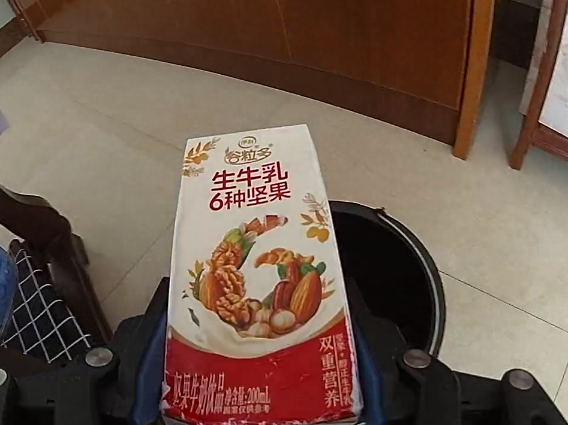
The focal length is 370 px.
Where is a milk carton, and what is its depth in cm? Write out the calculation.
Position in the image: (261, 276)
Opposite edges: (169, 291), (341, 271)
Span in pixels = √((341 − 169)² + (291 − 271)²) = 173 px
Actual span ≈ 4.9 cm
Distance from the camera = focal length × actual span / span in pixels = 370 × 4.9 / 173 = 10.5 cm
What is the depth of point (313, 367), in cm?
8.0
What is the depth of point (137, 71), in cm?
120.2
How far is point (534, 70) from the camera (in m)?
0.474
